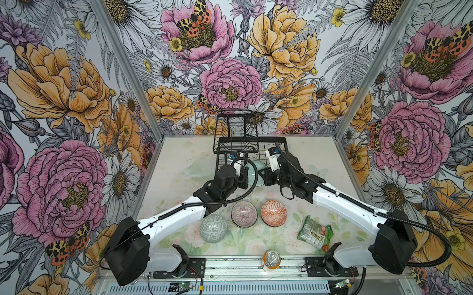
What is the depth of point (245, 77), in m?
0.978
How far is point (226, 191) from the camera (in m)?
0.636
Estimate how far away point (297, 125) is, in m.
1.222
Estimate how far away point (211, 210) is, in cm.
58.2
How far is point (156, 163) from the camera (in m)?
1.103
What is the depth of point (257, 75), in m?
0.964
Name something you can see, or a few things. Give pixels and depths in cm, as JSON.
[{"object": "green snack packet", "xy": [319, 236], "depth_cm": 80.1}]
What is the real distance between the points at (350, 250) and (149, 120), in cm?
117.1
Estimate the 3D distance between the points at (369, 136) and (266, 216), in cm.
68.5
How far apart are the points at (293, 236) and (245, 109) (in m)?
0.725
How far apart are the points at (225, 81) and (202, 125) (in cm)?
34.7
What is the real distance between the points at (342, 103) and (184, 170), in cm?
99.8
